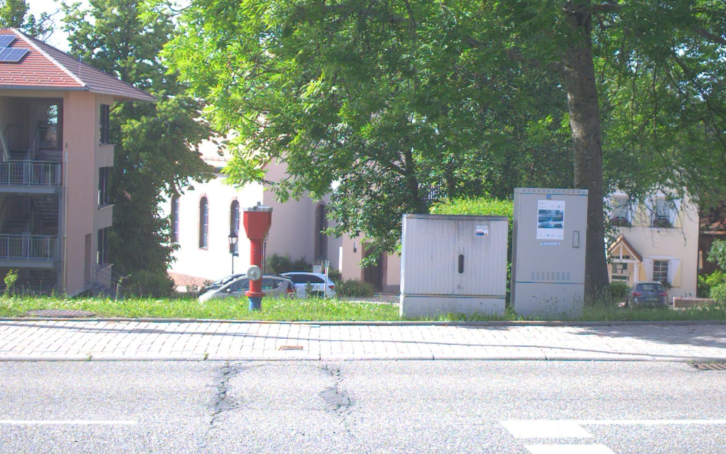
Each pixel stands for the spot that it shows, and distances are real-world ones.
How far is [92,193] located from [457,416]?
56.0m

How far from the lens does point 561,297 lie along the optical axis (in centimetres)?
1595

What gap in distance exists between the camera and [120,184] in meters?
72.7

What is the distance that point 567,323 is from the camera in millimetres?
15797

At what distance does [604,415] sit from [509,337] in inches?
174

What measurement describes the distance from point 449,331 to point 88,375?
14.3ft

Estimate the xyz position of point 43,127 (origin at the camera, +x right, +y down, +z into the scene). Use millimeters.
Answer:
(-14724, -4557, 68573)

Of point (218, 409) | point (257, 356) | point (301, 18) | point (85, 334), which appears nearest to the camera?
point (218, 409)

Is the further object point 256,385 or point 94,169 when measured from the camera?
point 94,169

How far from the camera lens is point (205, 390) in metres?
11.3

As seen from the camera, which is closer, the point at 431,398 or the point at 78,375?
the point at 431,398

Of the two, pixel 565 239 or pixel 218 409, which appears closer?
pixel 218 409

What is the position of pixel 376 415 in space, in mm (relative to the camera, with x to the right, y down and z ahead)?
(95, 1299, 10304)

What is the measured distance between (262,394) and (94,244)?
183ft

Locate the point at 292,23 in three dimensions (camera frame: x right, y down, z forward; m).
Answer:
(-0.72, -2.07, 15.20)

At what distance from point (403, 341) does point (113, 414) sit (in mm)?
4626

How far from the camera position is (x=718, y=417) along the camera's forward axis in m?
10.3

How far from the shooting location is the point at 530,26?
51.3 feet

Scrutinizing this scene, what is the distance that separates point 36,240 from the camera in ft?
226

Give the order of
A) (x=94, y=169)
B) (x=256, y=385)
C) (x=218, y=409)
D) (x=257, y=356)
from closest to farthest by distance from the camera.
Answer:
(x=218, y=409), (x=256, y=385), (x=257, y=356), (x=94, y=169)

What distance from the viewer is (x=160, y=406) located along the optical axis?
34.8 feet

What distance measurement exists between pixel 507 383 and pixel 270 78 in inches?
334

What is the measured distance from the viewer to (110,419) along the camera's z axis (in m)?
9.94
